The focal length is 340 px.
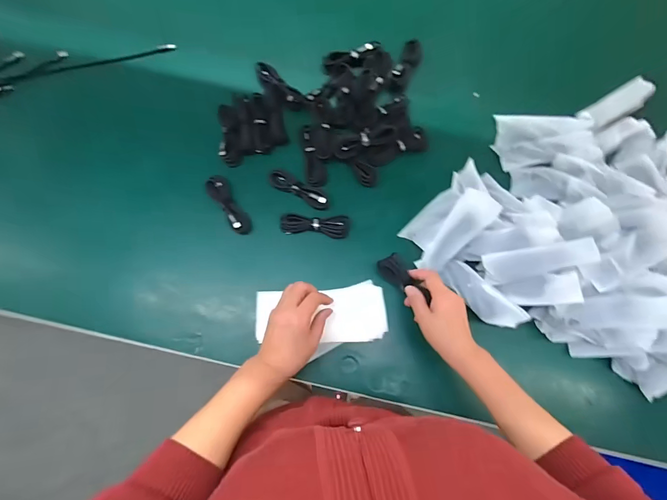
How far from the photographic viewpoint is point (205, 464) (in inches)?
12.85

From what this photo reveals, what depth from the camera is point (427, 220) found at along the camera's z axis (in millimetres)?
553

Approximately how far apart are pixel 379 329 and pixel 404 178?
264 mm

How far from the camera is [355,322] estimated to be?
53.5 cm

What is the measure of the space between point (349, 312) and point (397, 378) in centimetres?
12.3

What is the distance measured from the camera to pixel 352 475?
0.201 m

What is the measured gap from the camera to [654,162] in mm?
562

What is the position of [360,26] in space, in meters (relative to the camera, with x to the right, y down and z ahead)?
(0.075, -0.612, 0.932)

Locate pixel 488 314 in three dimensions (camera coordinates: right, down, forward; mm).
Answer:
(229, 96, 502)

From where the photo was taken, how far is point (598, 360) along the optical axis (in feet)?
1.740

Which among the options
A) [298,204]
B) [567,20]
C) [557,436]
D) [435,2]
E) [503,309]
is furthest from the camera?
[435,2]

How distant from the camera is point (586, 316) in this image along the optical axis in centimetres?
47.8

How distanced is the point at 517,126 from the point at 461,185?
0.180 m

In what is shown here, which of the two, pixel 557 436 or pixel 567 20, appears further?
pixel 567 20

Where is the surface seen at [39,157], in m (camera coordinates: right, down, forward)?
(-0.482, -0.151, 0.557)

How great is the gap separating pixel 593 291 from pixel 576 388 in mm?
162

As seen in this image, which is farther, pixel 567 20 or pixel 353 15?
pixel 353 15

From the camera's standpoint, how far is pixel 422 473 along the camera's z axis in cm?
20.5

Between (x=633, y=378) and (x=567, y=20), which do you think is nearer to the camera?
(x=633, y=378)

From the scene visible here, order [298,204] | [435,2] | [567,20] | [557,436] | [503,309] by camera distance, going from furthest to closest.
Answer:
1. [435,2]
2. [567,20]
3. [298,204]
4. [503,309]
5. [557,436]

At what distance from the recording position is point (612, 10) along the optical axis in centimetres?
66.6

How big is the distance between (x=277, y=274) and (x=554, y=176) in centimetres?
49.9

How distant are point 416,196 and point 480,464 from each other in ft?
1.489
